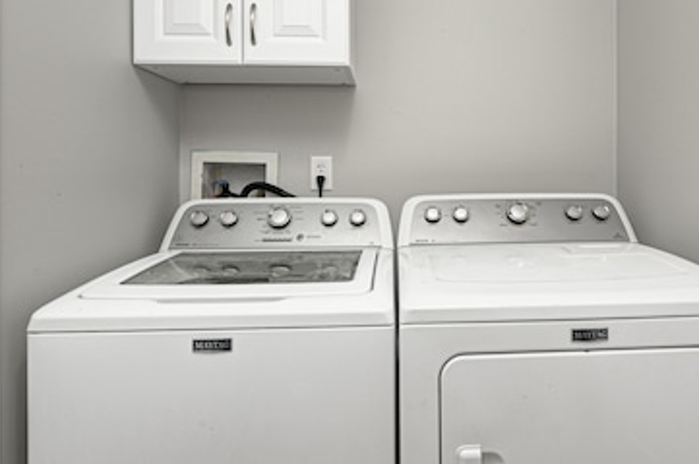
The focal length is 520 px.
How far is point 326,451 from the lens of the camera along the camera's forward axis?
3.43 ft

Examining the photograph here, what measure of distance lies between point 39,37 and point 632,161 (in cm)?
173

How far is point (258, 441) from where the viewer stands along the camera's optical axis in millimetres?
1051

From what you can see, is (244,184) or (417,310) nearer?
(417,310)

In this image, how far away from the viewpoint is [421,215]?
1.69m

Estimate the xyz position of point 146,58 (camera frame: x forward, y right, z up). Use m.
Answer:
(1.53, -0.57, 0.50)

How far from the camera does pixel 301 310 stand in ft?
3.39

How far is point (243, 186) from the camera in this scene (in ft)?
6.41

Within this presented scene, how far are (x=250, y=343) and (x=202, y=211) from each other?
0.83 m

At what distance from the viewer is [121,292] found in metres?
1.16

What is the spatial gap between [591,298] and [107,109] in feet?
4.20

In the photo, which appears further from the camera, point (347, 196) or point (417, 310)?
point (347, 196)

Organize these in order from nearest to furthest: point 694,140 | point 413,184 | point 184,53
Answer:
point 694,140
point 184,53
point 413,184

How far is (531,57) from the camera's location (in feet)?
5.86

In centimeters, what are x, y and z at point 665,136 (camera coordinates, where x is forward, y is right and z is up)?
(145, 97, 29)

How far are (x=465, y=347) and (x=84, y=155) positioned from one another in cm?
100

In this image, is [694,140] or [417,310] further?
[694,140]

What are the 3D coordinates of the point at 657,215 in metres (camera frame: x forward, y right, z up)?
(1.53, 0.98, 0.05)

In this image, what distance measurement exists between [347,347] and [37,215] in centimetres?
70

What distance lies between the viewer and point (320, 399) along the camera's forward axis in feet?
3.40

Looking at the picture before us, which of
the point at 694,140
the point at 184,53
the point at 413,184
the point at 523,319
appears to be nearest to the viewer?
the point at 523,319

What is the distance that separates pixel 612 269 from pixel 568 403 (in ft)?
1.24

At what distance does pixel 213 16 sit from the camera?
150 centimetres
